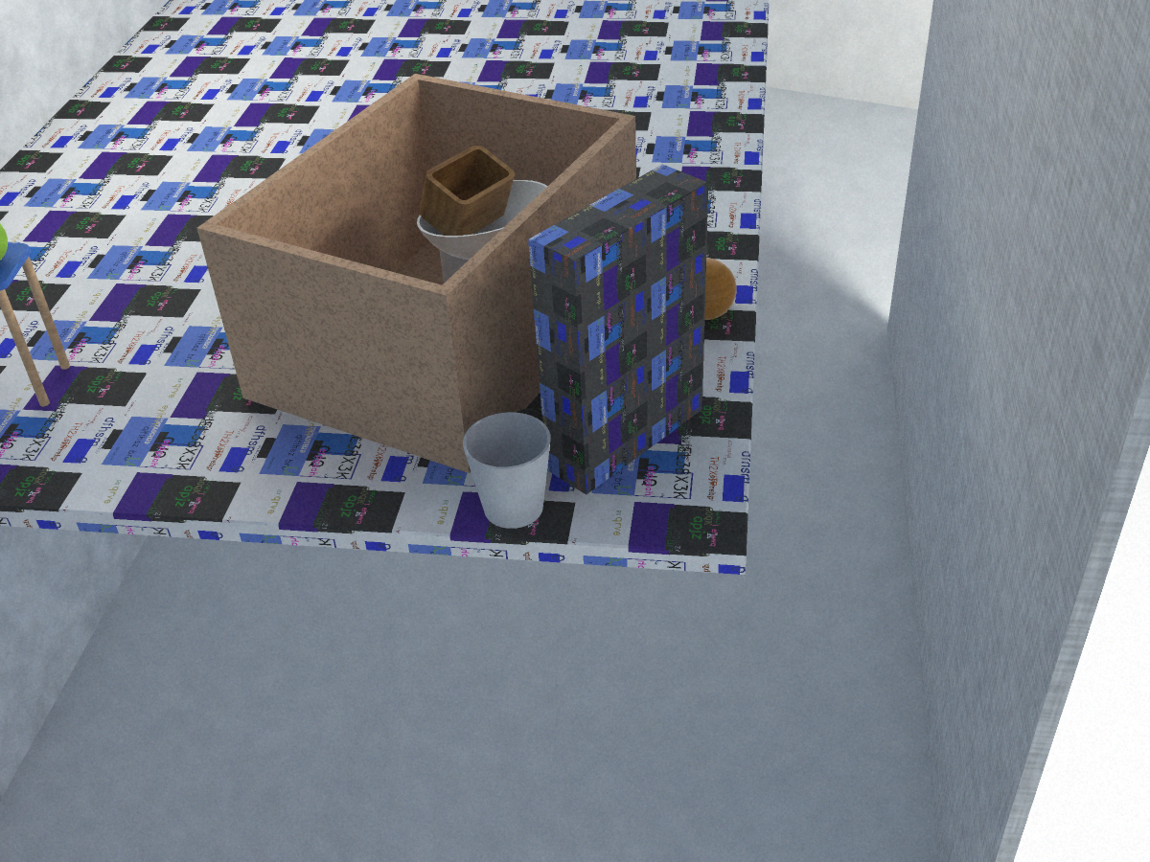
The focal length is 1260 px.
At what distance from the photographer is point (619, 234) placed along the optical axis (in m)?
1.122

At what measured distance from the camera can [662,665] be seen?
2107mm

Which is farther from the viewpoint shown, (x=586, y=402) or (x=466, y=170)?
(x=466, y=170)

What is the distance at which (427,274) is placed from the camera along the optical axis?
159.2 cm

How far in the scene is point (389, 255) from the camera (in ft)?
5.175

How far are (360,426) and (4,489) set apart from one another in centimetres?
37.4

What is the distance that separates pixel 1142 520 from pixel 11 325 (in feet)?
6.346

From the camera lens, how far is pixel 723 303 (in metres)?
1.457

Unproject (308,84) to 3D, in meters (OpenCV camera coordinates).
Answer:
(-0.436, -0.566, 2.056)

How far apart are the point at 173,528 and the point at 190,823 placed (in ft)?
2.706

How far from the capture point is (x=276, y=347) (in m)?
1.331

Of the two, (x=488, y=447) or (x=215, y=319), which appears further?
(x=215, y=319)

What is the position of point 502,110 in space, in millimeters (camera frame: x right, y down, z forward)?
(-86, -381, 1495)

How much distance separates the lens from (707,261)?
57.64 inches

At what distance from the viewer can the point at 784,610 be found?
7.179 feet

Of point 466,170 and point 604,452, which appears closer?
point 604,452

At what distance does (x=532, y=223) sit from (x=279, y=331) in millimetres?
289
